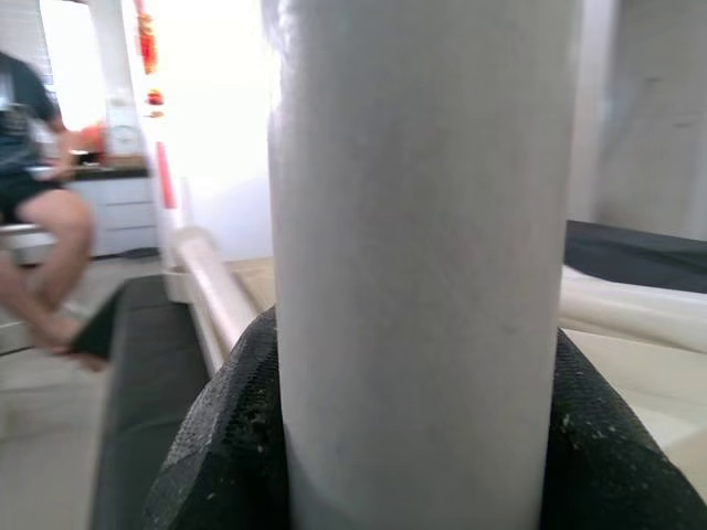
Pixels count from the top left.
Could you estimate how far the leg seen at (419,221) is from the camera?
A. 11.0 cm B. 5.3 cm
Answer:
B. 5.3 cm
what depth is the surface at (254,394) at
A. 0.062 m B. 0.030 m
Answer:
A. 0.062 m
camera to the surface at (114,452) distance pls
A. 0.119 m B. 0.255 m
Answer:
B. 0.255 m
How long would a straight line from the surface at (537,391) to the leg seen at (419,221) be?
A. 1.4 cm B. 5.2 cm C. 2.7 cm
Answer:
C. 2.7 cm
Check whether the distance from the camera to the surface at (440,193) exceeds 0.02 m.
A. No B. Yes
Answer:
B. Yes
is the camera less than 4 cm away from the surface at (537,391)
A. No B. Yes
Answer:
A. No
